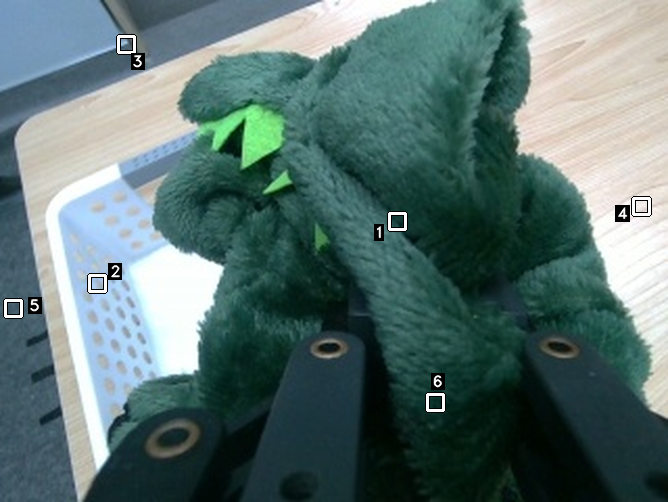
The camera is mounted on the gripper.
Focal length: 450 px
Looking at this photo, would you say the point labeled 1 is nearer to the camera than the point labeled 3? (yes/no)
yes

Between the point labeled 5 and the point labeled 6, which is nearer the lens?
the point labeled 6

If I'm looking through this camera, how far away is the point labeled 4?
about 0.303 m

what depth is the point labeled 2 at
about 0.281 m

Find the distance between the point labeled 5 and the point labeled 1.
about 1.213 m

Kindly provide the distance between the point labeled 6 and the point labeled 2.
about 0.261 m

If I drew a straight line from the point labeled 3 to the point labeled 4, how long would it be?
about 1.407 m

